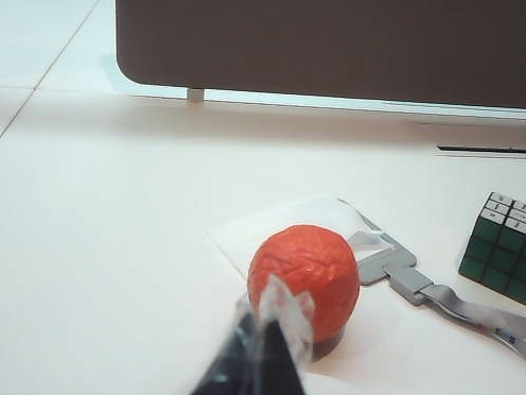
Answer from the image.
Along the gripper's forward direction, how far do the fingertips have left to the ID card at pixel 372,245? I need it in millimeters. That'd be 256 mm.
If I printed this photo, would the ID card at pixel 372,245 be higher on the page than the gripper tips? Yes.
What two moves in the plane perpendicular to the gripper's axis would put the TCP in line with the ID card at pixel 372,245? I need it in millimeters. Go 65 mm right and 201 mm down.
